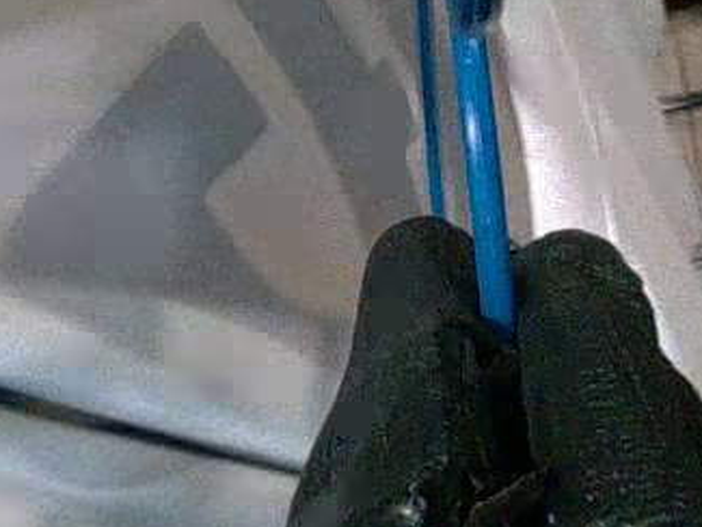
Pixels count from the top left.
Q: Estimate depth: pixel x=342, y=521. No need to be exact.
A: I'd estimate 0.06 metres.
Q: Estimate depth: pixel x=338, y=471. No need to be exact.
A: I'd estimate 0.07 metres.
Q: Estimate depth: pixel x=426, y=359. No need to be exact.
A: I'd estimate 0.07 metres.
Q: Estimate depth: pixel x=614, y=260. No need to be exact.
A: I'd estimate 0.08 metres.
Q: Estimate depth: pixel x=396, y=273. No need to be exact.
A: I'd estimate 0.08 metres.
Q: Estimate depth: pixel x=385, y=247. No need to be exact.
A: I'd estimate 0.09 metres.
